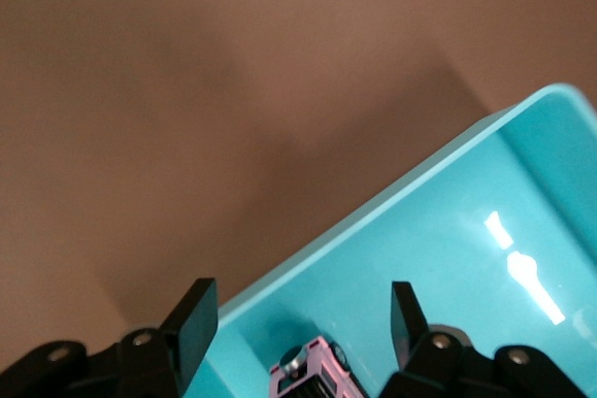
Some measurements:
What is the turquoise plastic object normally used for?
Holding or storing things
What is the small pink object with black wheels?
A toy vehicle
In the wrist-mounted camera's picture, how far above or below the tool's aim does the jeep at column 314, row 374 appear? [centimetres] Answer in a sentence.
In the wrist view, the vertical jog that puts the tool tip in line with the jeep at column 314, row 374 is 10.1 cm down.
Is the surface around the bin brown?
Yes, the surface around the bin is brown.
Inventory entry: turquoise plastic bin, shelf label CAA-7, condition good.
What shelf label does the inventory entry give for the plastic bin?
The shelf label for the bin is CAA-7.
